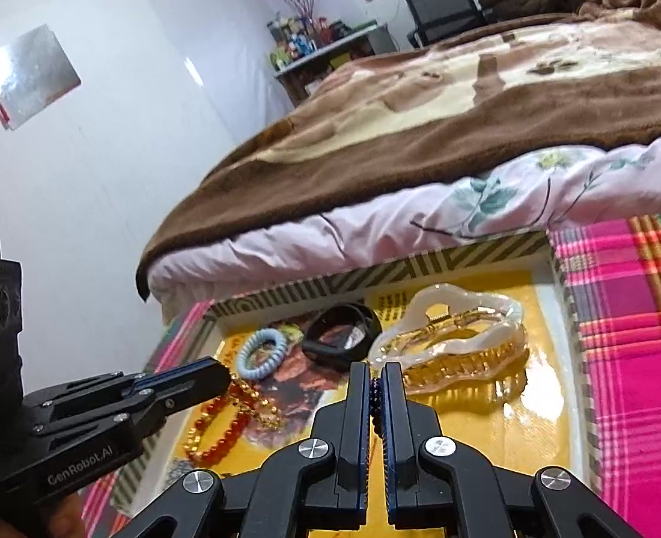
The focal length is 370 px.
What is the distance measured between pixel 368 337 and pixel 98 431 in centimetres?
17.7

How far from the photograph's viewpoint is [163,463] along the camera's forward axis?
0.270 metres

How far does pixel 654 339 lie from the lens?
14.6cm

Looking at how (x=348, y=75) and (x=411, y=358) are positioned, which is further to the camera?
(x=348, y=75)

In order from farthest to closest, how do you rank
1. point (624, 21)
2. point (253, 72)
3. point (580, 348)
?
1. point (253, 72)
2. point (624, 21)
3. point (580, 348)

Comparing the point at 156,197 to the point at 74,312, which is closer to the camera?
the point at 74,312

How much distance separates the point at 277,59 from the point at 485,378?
2576 millimetres

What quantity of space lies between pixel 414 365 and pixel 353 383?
89mm

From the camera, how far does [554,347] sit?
0.182 metres

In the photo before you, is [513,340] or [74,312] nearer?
[513,340]

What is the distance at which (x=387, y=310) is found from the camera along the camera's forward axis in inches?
10.97

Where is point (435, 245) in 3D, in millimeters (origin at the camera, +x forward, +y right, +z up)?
(456, 133, 30)

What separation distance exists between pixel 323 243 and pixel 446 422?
1.314 ft

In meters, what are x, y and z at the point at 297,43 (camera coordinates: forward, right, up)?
(2.221, -0.265, 1.554)

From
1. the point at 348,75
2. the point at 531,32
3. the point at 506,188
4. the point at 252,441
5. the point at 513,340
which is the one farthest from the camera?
the point at 348,75

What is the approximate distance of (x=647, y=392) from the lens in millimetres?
130

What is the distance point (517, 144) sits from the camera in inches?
17.89

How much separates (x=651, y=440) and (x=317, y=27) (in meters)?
2.800

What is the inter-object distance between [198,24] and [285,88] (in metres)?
0.797

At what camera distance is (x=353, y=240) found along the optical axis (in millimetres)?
522

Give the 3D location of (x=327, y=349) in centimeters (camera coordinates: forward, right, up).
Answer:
(24.9, -0.3, -5.5)

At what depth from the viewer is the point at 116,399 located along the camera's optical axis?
17.8 cm

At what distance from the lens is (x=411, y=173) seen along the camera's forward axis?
0.529 meters
